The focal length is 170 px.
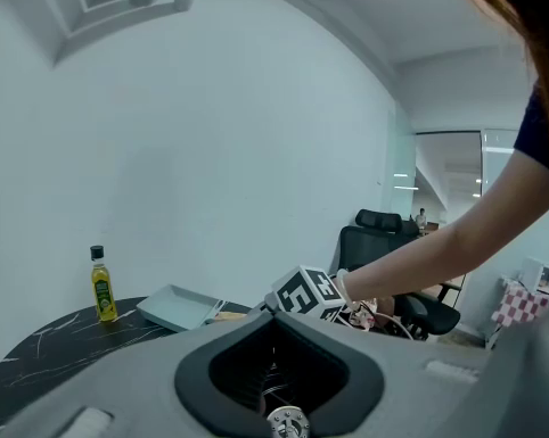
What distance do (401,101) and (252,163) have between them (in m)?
2.757

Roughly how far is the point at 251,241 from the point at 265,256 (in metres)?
0.135

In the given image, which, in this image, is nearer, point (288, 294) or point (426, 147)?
point (288, 294)

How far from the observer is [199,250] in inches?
29.85

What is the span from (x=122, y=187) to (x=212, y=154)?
1.326 feet

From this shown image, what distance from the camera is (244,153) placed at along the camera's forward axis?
804 mm

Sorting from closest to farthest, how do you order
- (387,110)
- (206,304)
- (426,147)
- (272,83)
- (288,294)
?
(288,294) < (206,304) < (272,83) < (387,110) < (426,147)

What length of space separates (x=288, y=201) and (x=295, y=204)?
0.054m

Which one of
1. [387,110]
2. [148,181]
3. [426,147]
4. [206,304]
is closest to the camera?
[206,304]

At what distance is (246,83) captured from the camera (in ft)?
2.443

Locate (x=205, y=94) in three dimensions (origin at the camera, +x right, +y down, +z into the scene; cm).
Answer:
(-31.0, -56.7, 66.1)

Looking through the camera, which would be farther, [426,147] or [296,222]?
[426,147]

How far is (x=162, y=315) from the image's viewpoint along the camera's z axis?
410mm

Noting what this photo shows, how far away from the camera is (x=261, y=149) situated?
33.35 inches

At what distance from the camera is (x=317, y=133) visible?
102.5cm

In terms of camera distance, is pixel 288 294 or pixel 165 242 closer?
pixel 288 294

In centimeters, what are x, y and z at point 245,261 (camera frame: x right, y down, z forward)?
(-15.6, 22.4, 89.2)

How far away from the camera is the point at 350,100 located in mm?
1161

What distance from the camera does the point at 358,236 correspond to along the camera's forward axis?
126.3cm

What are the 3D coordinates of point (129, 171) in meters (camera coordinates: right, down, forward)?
(-0.579, -0.198, 0.560)

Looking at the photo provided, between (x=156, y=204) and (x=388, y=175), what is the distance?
79.87 inches

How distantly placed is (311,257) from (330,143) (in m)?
0.799

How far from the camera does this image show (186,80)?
1.978 feet
